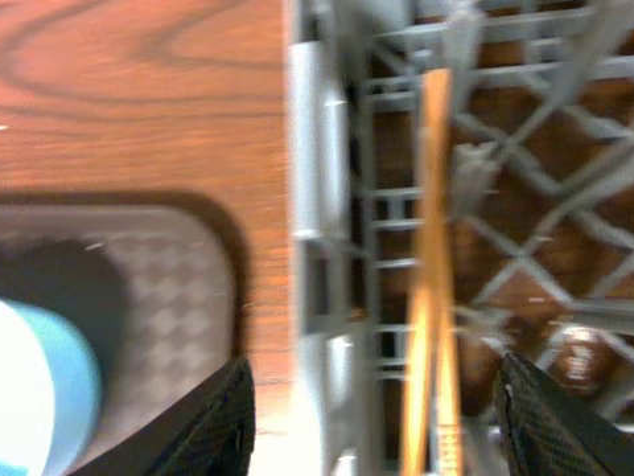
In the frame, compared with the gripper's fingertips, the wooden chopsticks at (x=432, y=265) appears higher.
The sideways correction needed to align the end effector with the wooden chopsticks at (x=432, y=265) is 0.024 m to the right.
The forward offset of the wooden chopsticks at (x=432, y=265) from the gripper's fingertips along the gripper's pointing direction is 0.073 m.
